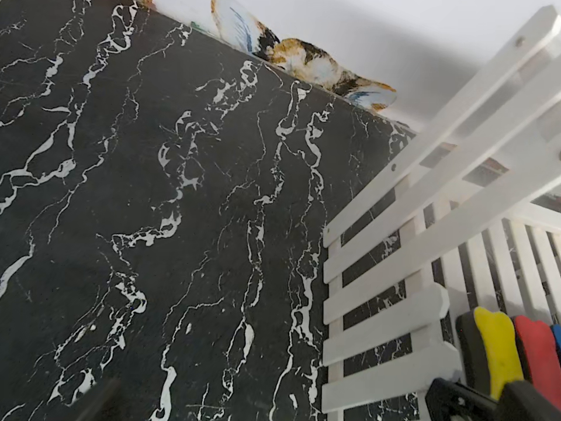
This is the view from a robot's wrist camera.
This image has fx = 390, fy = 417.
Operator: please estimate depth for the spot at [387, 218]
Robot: 31.9 cm
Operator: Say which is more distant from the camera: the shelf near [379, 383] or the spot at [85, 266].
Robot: The spot at [85, 266]
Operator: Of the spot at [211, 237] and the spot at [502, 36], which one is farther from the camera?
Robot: The spot at [502, 36]
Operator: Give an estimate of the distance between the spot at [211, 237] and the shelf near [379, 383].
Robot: 20.2 cm
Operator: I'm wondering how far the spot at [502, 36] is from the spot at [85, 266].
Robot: 52.6 cm
